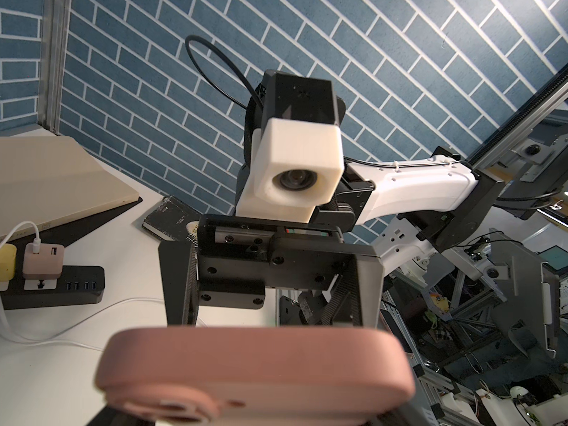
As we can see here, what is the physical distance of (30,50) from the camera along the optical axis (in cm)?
48.0

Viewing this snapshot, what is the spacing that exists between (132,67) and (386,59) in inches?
23.07

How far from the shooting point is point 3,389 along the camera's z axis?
218mm

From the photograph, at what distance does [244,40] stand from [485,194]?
0.523 meters

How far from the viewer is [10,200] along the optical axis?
0.352 meters

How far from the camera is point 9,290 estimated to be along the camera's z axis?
0.862ft

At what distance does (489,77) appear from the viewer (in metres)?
0.614

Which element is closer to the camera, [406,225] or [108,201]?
[406,225]

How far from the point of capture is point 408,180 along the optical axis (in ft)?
1.021

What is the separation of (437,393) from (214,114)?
0.984m

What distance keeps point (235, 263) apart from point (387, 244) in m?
0.362

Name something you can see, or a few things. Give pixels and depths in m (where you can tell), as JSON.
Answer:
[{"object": "pink-cased phone", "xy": [255, 369]}, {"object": "power strip", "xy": [70, 291], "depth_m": 0.301}]

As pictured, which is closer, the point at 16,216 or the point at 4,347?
the point at 4,347

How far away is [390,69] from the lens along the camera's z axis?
23.30 inches

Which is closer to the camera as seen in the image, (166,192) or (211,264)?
(211,264)

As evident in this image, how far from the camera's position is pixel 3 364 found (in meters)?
0.231

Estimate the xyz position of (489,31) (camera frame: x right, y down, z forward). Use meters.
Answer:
(0.416, -0.349, 0.575)

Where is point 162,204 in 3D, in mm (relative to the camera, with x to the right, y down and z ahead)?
(-302, -19, 559)
